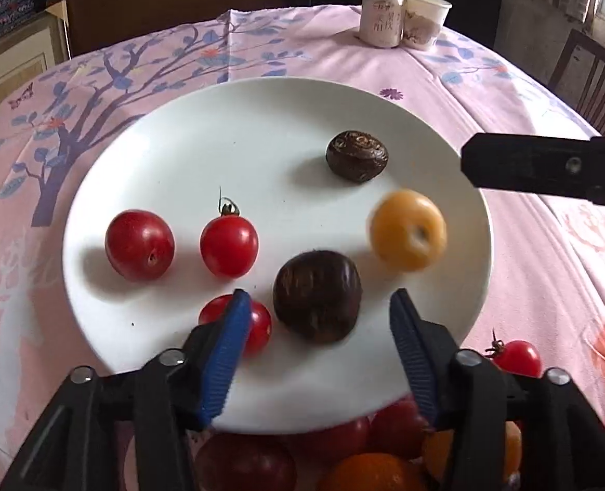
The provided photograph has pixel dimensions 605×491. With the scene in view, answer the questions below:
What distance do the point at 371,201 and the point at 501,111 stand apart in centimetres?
23.8

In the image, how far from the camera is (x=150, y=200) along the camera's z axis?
0.199 m

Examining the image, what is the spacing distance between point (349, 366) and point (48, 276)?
0.204m

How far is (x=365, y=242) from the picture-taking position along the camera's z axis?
0.616ft

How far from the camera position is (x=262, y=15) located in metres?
0.463

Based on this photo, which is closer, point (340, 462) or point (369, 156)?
point (340, 462)

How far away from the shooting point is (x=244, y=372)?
0.140 meters

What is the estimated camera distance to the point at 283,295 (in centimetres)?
14.9

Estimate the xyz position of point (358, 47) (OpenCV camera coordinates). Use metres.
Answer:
(0.078, -0.280, 0.386)

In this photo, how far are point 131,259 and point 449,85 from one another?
377 millimetres

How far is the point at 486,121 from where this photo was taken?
0.282 meters

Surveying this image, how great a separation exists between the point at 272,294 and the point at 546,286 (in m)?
0.182

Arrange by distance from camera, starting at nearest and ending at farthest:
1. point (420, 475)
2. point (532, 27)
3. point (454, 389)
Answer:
point (454, 389)
point (420, 475)
point (532, 27)

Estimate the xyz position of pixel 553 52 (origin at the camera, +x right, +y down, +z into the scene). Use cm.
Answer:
(110.3, -82.6, 87.9)

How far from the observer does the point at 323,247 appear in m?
0.186

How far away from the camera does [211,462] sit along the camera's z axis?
9.5 centimetres

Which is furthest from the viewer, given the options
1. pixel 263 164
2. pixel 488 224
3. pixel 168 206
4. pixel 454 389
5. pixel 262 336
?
pixel 263 164

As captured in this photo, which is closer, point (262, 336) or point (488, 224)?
point (262, 336)

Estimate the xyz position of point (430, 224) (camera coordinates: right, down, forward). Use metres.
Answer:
(0.064, -0.010, 0.151)

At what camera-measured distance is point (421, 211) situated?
0.152 metres

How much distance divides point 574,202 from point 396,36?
33.5 centimetres

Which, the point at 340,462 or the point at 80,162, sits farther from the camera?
the point at 80,162

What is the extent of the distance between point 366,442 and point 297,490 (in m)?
0.041
